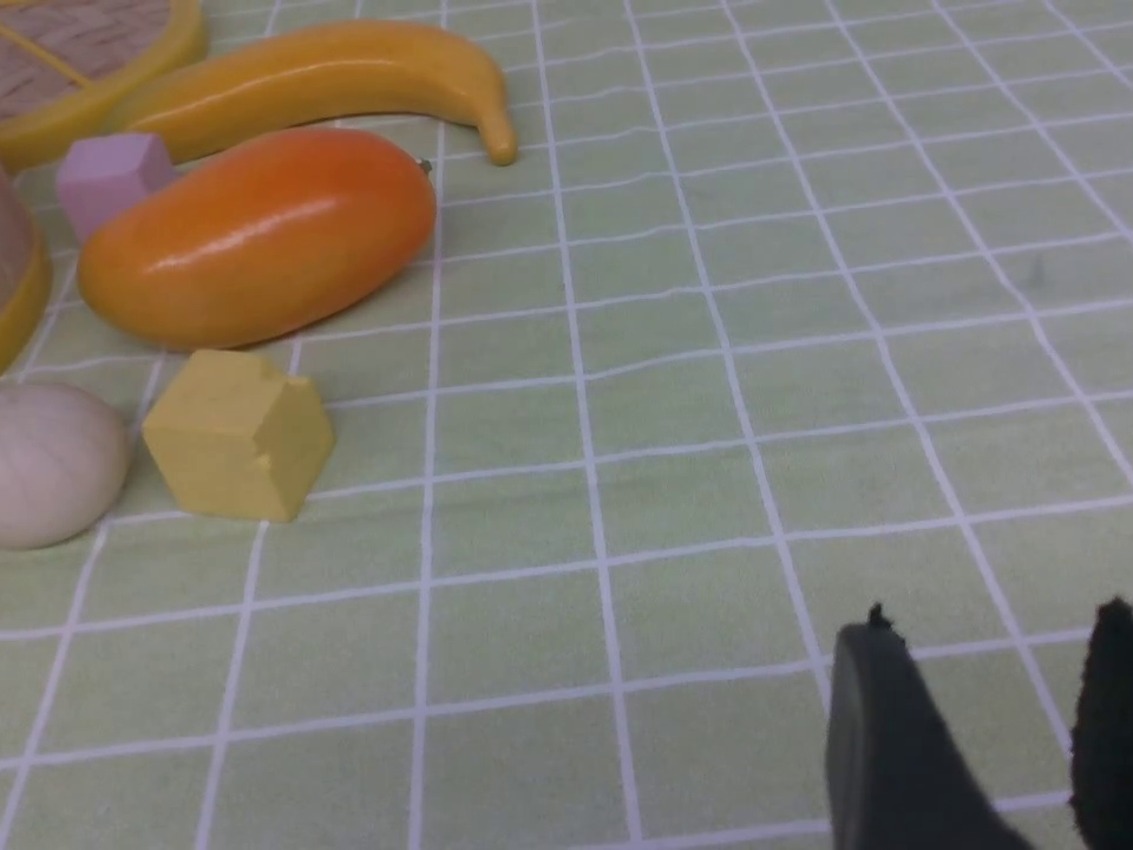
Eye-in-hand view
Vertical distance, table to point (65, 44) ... 0.023 m
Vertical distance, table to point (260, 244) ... 0.037 m
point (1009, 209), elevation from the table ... 0.000 m
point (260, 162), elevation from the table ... 0.051 m
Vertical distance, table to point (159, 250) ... 0.041 m
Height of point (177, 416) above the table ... 0.034 m
